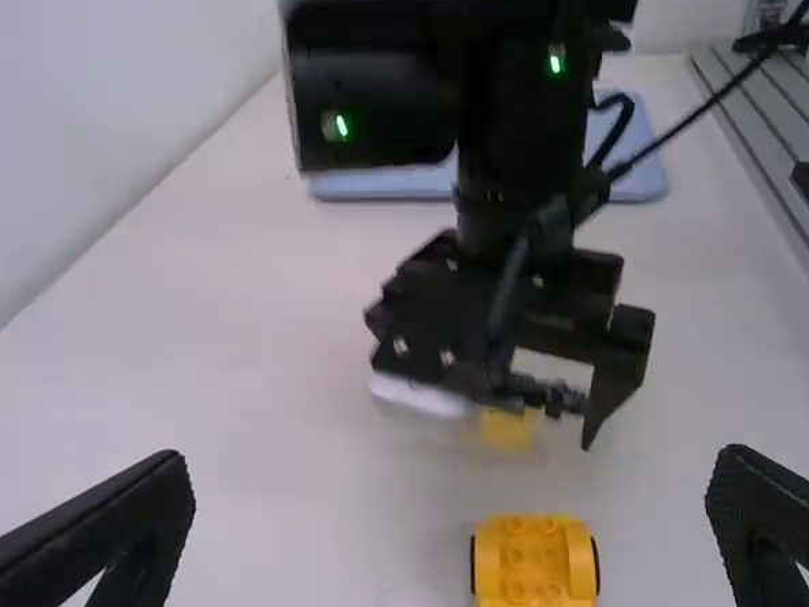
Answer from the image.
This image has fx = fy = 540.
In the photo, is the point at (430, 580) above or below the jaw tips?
The point at (430, 580) appears below the jaw tips in the photo.
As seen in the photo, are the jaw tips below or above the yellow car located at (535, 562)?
In the photo, the jaw tips are above the yellow car located at (535, 562).
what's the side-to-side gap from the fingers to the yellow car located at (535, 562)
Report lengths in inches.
It's 1.6 in to the right.
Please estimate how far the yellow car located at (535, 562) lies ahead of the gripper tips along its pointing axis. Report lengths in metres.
About 0.098 m, forward only.
